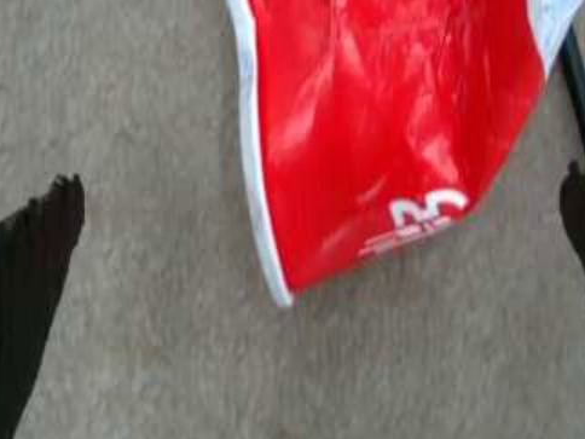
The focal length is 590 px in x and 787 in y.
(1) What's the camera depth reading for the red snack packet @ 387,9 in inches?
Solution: approx. 6.4 inches
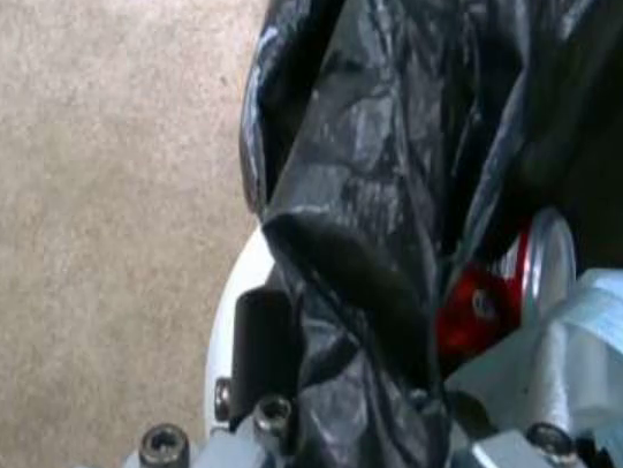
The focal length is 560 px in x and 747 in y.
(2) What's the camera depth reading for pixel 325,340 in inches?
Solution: approx. 3.7 inches
